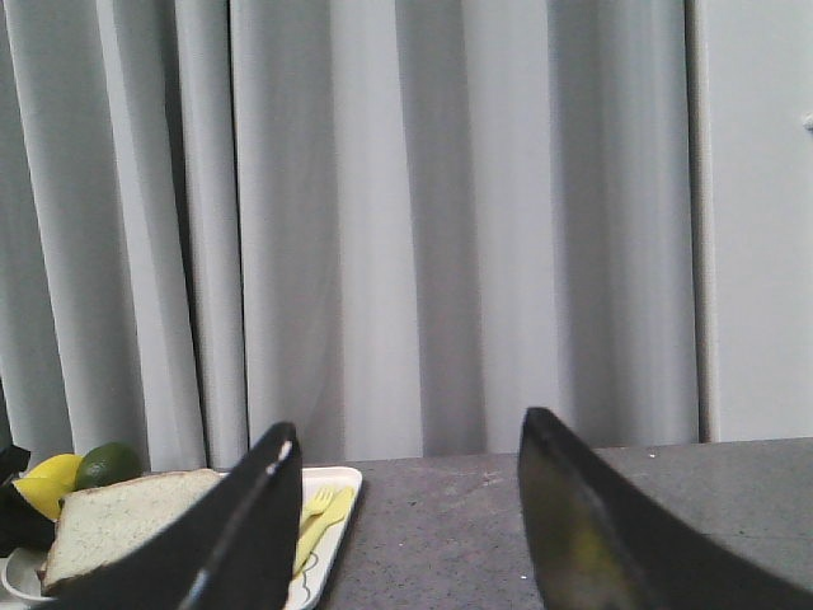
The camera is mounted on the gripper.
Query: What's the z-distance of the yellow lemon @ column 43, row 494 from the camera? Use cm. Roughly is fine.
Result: 64
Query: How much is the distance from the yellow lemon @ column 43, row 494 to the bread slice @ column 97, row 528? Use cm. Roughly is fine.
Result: 14
